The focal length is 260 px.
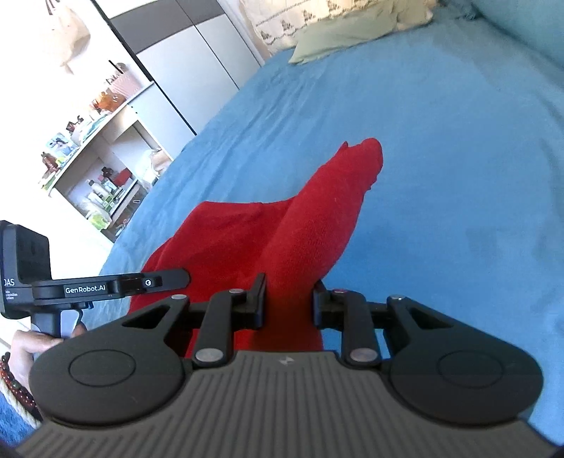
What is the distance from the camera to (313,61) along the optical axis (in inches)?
38.30

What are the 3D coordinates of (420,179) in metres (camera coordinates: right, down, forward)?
(0.180, -0.059, 0.312)

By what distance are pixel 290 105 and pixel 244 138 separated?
174mm

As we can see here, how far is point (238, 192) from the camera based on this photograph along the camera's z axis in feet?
1.674

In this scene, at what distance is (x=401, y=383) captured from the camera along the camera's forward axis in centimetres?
4.8

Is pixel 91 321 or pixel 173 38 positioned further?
pixel 173 38

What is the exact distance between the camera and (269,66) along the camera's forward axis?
1.289 meters

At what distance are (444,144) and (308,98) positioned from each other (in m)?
0.485

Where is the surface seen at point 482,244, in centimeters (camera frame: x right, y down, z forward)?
(20.2, 2.1, 21.1)

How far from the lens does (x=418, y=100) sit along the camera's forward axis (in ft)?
1.436

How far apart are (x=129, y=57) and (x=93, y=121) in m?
0.357

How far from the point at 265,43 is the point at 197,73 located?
0.507 metres

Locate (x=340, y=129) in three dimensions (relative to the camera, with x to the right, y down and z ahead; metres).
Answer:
(0.112, -0.191, 0.498)

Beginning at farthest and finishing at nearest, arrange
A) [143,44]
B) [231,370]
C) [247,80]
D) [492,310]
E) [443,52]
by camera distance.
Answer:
[247,80]
[143,44]
[443,52]
[492,310]
[231,370]

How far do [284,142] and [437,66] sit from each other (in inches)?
17.95

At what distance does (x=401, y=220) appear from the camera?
0.287 metres

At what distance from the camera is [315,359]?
0.061 meters

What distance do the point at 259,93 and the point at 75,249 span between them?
1215mm

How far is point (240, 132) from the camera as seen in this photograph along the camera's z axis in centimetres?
75.4

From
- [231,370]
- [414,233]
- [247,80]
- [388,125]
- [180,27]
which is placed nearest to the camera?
[231,370]

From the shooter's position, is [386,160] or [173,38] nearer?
[386,160]

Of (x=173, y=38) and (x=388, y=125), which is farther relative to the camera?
(x=173, y=38)

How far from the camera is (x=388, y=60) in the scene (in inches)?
25.71
